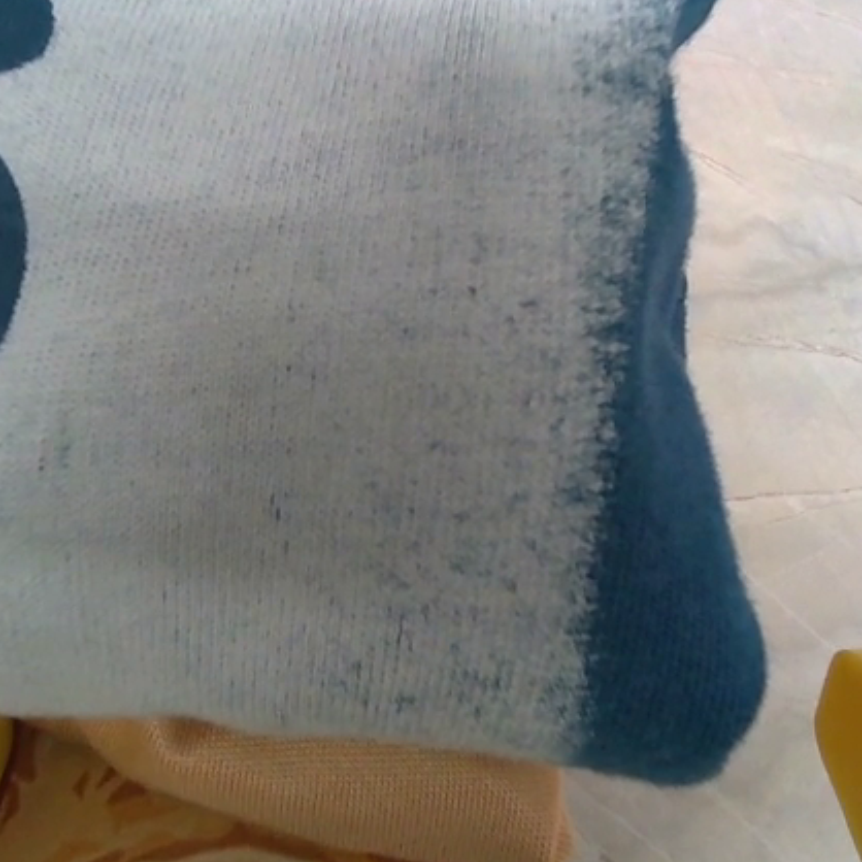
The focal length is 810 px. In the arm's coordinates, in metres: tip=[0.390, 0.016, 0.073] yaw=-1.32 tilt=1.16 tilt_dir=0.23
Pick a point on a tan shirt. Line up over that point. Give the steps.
Tan shirt: pixel (343, 807)
Spot straight below the gripper: (398, 818)
Error right in the image ≈ -0.007 m
Error up in the image ≈ -0.015 m
Image right, in the arm's axes = (cos(yaw), sin(yaw)) = (cos(-1.32), sin(-1.32)) = (0.248, -0.969)
Image up, in the arm's axes = (-sin(yaw), cos(yaw)) = (0.969, 0.248)
Move = error right × image right + error up × image up = -0.007 × (0.248, -0.969) + (-0.015) × (0.969, 0.248) = (-0.016, 0.003) m
New position = tip + move = (0.390, 0.016) + (-0.016, 0.003) = (0.374, 0.019) m
Length of the move = √((-0.016)² + 0.003²) = 0.016 m
Lined up before the move (within 0.02 m)? 0.016 < 0.02, so yes
